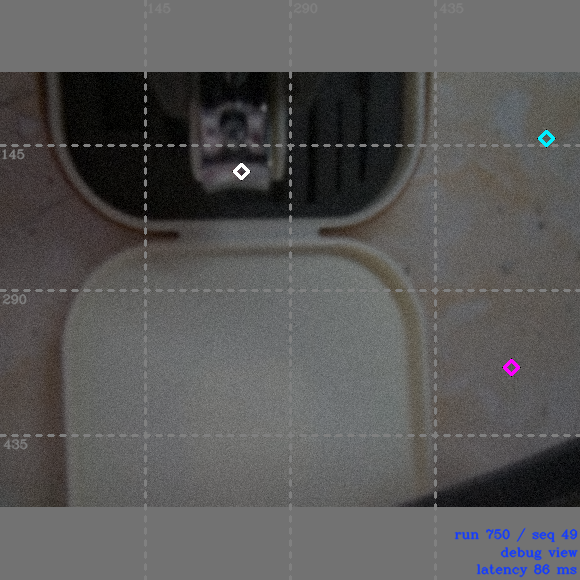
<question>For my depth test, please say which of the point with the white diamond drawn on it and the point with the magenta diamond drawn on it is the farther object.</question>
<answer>I'd go with the point with the magenta diamond drawn on it.</answer>
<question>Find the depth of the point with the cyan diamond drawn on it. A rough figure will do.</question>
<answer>About 174 millimeters.</answer>
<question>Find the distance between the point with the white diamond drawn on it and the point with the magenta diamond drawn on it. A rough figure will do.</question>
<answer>Close to 137 millimeters.</answer>
